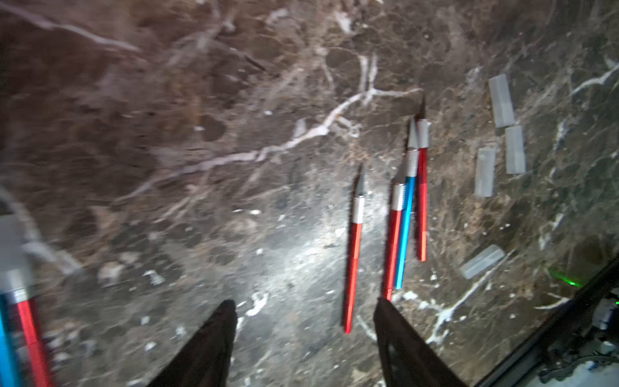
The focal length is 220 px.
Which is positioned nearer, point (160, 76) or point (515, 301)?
point (160, 76)

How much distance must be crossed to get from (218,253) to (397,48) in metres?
0.197

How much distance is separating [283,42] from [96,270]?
0.188 m

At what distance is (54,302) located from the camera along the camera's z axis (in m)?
0.140

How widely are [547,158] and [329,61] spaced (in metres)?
0.246

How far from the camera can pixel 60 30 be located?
119 millimetres

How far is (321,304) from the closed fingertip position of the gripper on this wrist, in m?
0.102

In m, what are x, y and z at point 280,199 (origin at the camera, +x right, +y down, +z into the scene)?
(-0.018, 0.008, 0.163)

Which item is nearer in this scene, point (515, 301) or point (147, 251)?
point (147, 251)

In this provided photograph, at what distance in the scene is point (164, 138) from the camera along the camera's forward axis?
0.457 ft

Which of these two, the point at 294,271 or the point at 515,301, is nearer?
the point at 294,271

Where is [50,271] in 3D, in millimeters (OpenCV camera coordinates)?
(-160, 49, 137)

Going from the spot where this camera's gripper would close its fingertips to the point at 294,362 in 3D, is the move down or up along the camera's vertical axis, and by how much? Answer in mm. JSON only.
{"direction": "down", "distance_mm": 93}

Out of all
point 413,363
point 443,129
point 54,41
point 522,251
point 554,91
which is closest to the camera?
point 413,363

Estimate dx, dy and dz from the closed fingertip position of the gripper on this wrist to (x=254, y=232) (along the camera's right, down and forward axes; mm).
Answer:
(-37, -19, 68)

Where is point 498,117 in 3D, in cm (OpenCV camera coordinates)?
(17.2, -5.8, 19.1)

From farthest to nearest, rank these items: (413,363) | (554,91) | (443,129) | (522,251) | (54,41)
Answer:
(522,251) > (554,91) > (443,129) > (54,41) > (413,363)

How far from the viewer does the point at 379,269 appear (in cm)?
19.5

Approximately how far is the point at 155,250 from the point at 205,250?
32mm

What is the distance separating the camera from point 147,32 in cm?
12.8

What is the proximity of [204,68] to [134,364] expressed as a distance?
203 mm

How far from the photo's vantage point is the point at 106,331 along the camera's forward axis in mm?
150

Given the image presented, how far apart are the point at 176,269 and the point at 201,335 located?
0.098 m

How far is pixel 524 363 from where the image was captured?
0.265 metres

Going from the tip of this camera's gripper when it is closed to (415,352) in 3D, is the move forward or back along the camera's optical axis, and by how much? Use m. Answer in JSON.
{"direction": "back", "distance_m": 0.030}

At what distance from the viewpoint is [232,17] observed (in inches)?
5.39

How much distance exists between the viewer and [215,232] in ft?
0.513
